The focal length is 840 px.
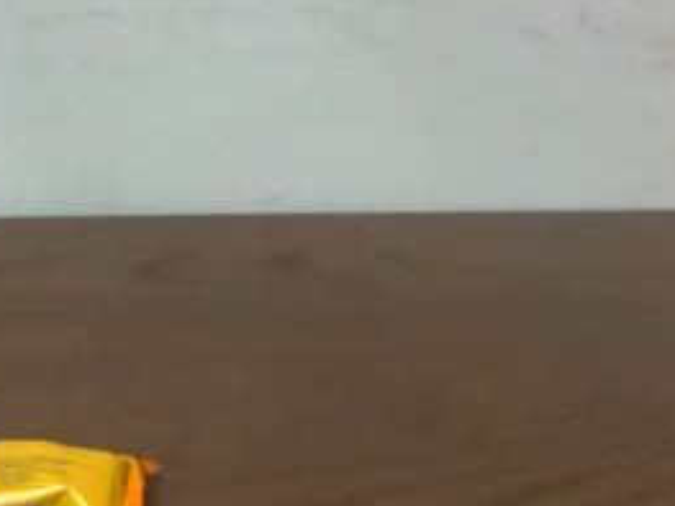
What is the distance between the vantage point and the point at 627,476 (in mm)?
380

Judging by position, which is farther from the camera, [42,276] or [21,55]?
[21,55]

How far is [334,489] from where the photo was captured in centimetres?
35.2

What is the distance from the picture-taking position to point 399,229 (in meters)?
0.604

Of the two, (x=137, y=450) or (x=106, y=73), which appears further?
(x=106, y=73)

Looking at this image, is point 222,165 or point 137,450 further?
point 222,165

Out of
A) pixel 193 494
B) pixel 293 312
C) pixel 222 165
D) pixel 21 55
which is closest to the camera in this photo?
pixel 193 494

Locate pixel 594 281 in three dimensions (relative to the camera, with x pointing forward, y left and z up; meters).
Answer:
(0.554, -0.158, -0.019)

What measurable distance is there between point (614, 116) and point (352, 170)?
190mm

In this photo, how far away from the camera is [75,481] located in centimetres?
29.4

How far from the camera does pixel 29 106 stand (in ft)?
1.835

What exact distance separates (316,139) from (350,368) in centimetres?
22.1

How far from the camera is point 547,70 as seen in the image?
0.621 metres

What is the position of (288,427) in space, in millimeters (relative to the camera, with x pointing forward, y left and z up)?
(388, 23, -82)

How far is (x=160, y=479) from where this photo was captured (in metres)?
0.347

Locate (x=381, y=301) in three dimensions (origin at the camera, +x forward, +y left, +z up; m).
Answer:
(0.506, -0.024, -0.030)

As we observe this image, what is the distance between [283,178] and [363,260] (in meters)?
0.100

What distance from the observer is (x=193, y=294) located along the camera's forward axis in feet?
1.632

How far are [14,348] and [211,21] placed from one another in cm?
26.0

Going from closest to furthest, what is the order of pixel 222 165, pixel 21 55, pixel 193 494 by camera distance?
pixel 193 494
pixel 21 55
pixel 222 165

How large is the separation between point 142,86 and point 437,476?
34.2cm

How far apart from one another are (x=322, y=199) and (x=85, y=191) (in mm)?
173

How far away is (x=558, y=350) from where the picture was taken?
474mm
